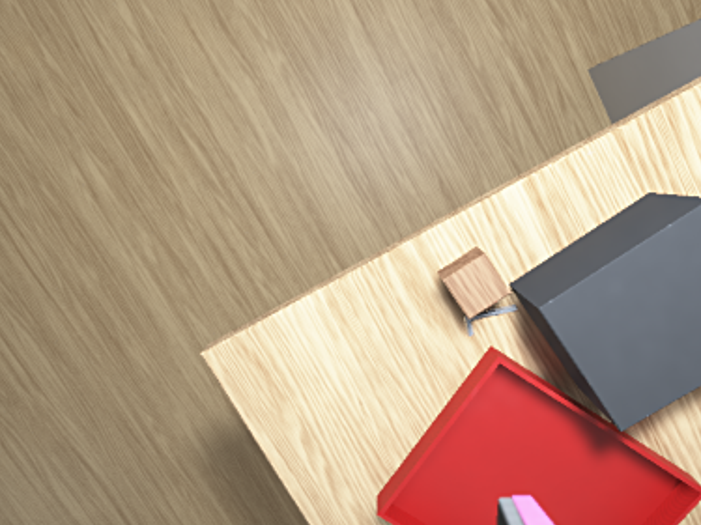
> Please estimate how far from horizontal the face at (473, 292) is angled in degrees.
0 deg.
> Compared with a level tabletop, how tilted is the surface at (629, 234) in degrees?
90 deg.
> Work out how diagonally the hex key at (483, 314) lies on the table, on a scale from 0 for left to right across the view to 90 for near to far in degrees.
14 deg.
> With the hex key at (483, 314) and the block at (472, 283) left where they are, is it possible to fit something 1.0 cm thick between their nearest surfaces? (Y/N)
N.
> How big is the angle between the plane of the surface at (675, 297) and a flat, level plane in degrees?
0 deg.
